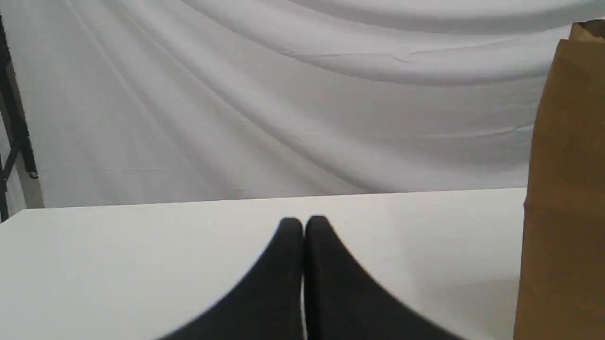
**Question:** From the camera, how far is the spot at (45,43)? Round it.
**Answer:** 111 centimeters

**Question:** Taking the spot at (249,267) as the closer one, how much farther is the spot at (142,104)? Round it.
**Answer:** 62 centimeters

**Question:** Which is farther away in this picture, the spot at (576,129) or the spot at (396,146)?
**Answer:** the spot at (396,146)

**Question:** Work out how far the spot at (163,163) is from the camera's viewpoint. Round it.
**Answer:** 121 centimeters

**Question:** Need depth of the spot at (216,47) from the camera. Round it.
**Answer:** 108 centimeters

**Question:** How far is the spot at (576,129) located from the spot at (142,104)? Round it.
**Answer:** 106 centimeters

